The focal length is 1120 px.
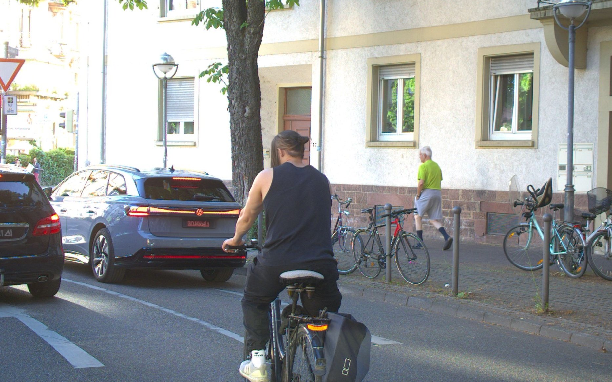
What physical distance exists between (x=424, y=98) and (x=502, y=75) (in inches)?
72.8

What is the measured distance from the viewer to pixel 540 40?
764 inches

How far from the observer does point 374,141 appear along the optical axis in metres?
22.9

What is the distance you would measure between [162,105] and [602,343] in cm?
1885

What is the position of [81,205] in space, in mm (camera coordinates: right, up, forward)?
(-3134, -193, 15662)

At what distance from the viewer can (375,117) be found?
899 inches

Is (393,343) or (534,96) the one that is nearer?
(393,343)

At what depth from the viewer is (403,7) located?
2225 centimetres

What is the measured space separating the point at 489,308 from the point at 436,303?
0.66 metres

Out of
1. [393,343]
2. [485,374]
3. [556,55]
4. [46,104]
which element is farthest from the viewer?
[46,104]

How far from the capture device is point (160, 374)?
8.37 m

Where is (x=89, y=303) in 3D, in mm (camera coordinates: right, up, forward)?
(-2379, -1232, 12324)

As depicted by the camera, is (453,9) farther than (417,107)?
No

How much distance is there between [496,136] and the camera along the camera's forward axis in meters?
20.4

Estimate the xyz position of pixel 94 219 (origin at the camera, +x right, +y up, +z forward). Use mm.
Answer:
(-2821, -374, 14943)

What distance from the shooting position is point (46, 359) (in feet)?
29.1

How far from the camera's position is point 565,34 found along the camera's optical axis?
1798cm

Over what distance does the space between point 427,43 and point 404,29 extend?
0.73 meters

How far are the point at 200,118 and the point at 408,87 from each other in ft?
21.3

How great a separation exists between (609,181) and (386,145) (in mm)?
5516

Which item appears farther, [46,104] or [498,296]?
[46,104]

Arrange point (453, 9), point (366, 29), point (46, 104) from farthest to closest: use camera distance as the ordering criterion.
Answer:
point (46, 104), point (366, 29), point (453, 9)

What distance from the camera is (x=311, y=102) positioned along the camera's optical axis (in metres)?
26.1
